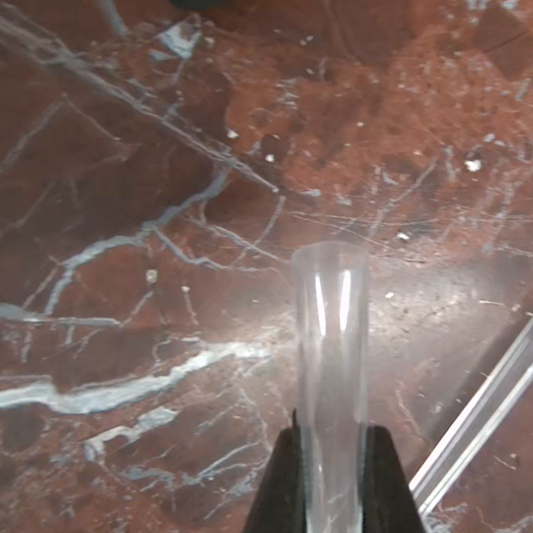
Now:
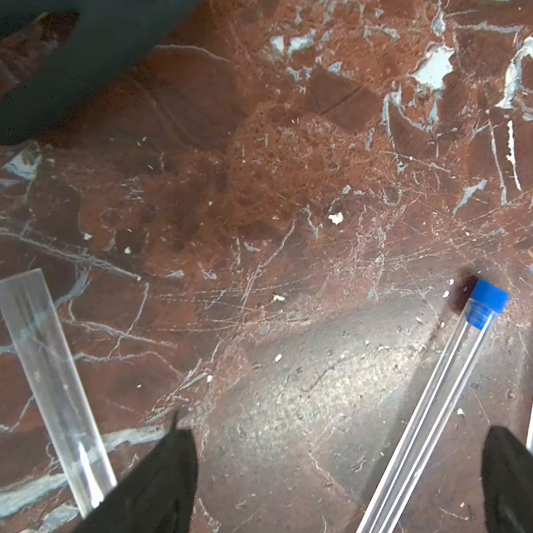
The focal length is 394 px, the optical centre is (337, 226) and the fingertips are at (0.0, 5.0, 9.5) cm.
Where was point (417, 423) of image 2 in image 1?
[495, 378]
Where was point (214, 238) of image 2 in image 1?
[356, 162]
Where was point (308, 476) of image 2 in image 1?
[390, 412]
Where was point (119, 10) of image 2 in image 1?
out of view
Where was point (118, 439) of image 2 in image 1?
[224, 351]
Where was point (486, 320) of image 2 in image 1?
out of view
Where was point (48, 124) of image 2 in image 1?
out of view
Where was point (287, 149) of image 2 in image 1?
[444, 82]
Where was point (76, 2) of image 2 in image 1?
out of view
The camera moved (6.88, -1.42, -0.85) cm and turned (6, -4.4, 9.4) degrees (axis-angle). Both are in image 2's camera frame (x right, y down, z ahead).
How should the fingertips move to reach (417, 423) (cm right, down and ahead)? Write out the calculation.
Same point in image 1: (495, 378)
Lens distortion: small
Corrected for the turn = (495, 378) rotated by (-6, 4.4, -9.4) degrees = (568, 401)
Disparity in x = 568 - 417 = 151 px
Pixels from centre = 568 - 337 = 231 px
Depth = (focal length * move right - pixels from centre * move ahead) / disparity = (394 * 6.88 - 231 * (-0.85)) / 151 = (2710.72 - (-196.35)) / 151 = 2907.07 / 151 = 19.3 cm
Right of the camera ≈ 4.0 cm
Down from the camera ≈ 9.0 cm
From the fingertips = (right, down, depth) - fingertips = (4.0, 9.0, 19.3) - (0.0, 5.0, 9.5) = (4.0, 4.0, 9.8) cm
Between the fingers? no
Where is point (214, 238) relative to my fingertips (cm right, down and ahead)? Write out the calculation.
Same point in image 1: (356, 162)
Lens distortion: small
Corrected for the turn = (356, 162) rotated by (-6, 4.4, -9.4) degrees = (379, 199)
Disparity in x = 379 - 214 = 165 px
Pixels from centre = 379 - 337 = 42 px
Depth = (focal length * move right - pixels from centre * move ahead) / disparity = (394 * 6.88 - 42 * (-0.85)) / 165 = (2710.72 - (-35.7)) / 165 = 2746.42 / 165 = 16.6 cm
Right of the camera = (x - centre x) * depth / focal length = (214 - 337) * 16.6 / 394 = -5.2 cm
Down from the camera = (y - centre y) * depth / focal length = (238 - 226) * 16.6 / 394 = 0.5 cm
From the fingertips = (right, down, depth) - fingertips = (-5.2, 0.5, 16.6) - (0.0, 5.0, 9.5) = (-5.2, -4.5, 7.1) cm
Between the fingers? no
